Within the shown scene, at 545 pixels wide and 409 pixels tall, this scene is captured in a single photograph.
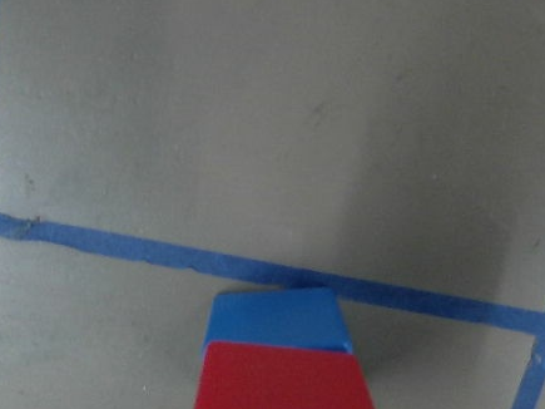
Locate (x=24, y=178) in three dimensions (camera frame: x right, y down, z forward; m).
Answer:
(-0.096, -0.010, 0.222)

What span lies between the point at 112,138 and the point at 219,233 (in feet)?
0.180

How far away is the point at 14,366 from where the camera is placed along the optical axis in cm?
24.0

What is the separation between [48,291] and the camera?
0.762 feet

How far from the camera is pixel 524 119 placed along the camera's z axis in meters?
0.221

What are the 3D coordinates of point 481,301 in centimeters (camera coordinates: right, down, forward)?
(8.5, 4.0, 23.7)

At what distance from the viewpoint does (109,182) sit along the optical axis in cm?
22.3

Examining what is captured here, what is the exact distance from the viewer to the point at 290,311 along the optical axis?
0.693 ft

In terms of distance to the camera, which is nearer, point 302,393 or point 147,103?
point 302,393

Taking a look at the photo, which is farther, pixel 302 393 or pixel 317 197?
pixel 317 197

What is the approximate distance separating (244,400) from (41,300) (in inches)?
4.69

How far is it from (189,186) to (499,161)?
119mm

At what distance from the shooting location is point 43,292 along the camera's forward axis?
0.762 feet

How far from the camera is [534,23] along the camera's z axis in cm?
21.3

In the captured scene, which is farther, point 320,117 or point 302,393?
point 320,117

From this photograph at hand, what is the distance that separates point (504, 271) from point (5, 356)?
0.209 metres

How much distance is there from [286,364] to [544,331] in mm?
127

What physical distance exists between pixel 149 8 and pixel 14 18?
0.049m

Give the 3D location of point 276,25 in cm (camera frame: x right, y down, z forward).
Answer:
(0.1, -6.4, 21.1)

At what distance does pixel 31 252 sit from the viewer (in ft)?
0.750

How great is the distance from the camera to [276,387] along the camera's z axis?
16.1 cm
